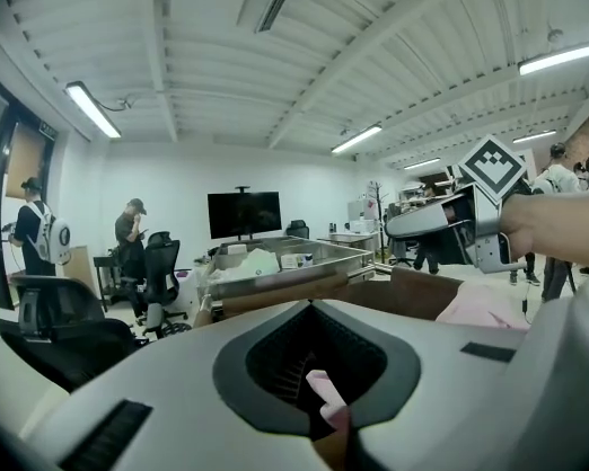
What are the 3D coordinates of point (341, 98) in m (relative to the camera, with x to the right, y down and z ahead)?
(0.672, -2.050, 2.002)

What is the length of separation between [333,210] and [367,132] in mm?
2189

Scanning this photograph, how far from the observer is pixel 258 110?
89.32 inches

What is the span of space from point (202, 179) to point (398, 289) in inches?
131.99

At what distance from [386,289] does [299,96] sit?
2.663m

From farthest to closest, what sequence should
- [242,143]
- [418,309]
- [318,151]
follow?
1. [318,151]
2. [242,143]
3. [418,309]

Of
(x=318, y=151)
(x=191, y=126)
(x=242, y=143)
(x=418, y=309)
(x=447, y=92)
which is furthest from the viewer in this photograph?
(x=318, y=151)

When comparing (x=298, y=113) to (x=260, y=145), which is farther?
(x=260, y=145)

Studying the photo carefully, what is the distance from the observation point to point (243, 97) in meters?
1.880

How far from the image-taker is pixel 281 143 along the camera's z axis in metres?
3.456

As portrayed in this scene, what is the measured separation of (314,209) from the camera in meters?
3.968

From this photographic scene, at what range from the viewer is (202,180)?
285.3 cm

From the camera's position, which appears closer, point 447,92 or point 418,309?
point 418,309

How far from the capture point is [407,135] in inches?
123.05

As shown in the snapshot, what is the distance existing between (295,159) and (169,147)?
2581 mm

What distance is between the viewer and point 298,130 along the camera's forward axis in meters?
2.973

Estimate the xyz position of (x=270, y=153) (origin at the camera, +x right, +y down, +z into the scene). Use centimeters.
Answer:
(-54.7, -173.9, 338.6)

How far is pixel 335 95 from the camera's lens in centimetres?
193.0

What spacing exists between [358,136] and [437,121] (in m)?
1.945

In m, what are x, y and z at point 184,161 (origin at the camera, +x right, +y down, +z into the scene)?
(-2.028, -1.276, 2.663)

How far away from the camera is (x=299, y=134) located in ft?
10.354

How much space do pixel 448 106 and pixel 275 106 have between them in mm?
3092
